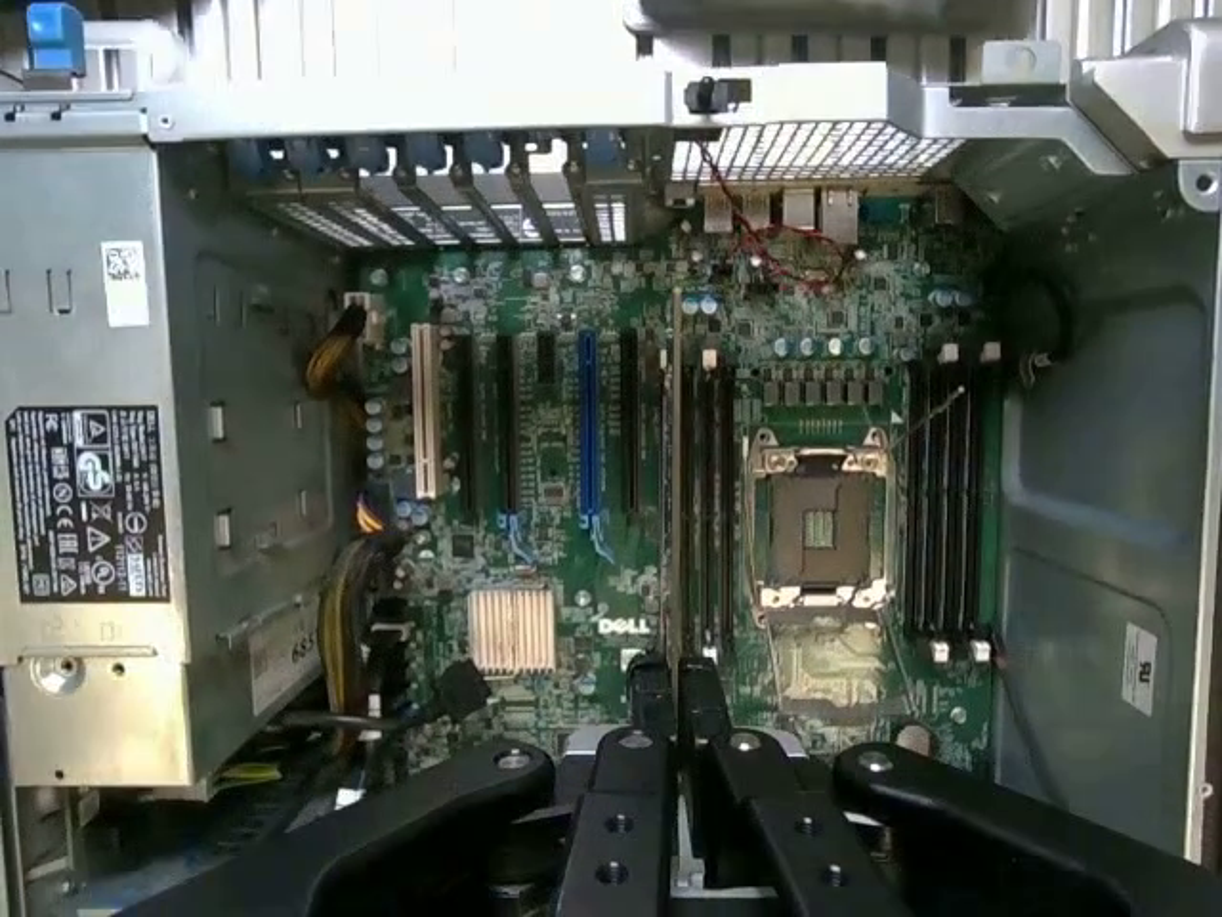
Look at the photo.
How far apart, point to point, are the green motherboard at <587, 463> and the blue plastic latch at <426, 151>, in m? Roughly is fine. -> 0.17
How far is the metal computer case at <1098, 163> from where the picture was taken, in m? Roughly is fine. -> 0.23
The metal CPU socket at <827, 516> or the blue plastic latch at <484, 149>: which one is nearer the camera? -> blue plastic latch
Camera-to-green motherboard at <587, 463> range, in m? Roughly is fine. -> 0.38
